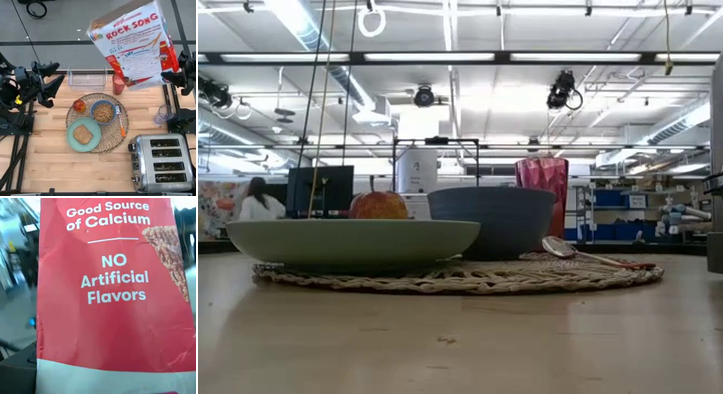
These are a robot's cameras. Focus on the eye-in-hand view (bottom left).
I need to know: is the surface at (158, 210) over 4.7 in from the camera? nope
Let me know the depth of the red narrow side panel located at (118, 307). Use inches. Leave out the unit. 2.4
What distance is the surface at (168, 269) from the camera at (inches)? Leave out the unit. 2.6
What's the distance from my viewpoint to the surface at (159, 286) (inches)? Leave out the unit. 2.5
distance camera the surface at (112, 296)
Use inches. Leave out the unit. 2.4
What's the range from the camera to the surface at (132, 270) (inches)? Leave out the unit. 2.5
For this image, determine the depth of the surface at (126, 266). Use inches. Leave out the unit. 2.5
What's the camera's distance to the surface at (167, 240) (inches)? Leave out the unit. 2.7
